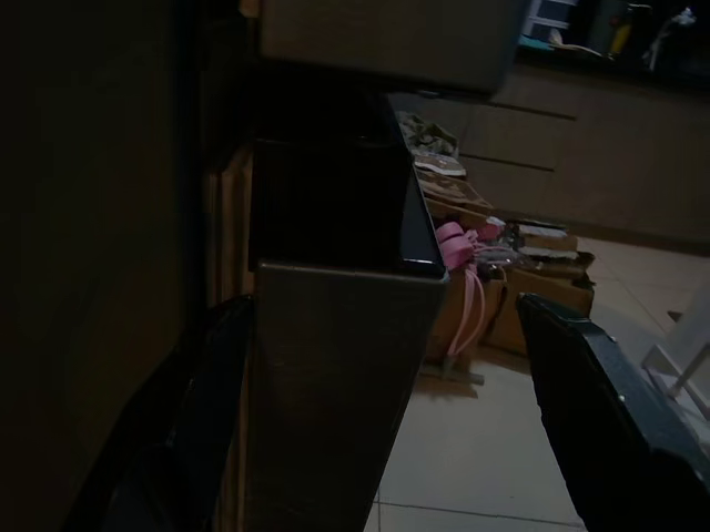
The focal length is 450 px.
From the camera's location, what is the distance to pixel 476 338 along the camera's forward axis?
43.00 inches

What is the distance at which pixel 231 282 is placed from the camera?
102 mm

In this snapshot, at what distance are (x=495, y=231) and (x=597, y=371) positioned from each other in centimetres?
112.9

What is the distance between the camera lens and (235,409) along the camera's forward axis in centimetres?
8.9

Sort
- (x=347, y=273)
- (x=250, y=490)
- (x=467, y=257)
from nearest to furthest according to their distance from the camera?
(x=347, y=273)
(x=250, y=490)
(x=467, y=257)

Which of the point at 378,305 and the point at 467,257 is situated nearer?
the point at 378,305

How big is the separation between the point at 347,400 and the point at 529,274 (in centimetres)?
110.1

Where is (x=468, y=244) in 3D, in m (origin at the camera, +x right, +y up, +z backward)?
(0.248, 0.047, -1.033)

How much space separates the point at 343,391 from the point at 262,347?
3.0 centimetres

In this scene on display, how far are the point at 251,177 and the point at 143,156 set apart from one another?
2.1 centimetres

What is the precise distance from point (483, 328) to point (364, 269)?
103.8 centimetres

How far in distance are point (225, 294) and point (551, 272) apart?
116.4cm

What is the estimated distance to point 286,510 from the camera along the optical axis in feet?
0.447

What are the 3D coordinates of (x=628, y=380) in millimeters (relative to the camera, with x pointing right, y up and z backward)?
(42, -18, -71)

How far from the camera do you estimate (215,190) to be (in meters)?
0.094

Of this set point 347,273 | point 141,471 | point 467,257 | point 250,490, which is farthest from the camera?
point 467,257

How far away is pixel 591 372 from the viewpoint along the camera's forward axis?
0.242 feet

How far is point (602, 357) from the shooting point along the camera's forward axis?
7.5cm

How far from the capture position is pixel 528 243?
3.792ft

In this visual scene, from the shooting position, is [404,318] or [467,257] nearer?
[404,318]

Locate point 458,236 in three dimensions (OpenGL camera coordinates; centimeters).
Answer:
(22.7, 6.5, -104.3)

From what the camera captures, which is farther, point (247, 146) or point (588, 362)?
point (247, 146)

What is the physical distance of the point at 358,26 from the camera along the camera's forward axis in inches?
2.46
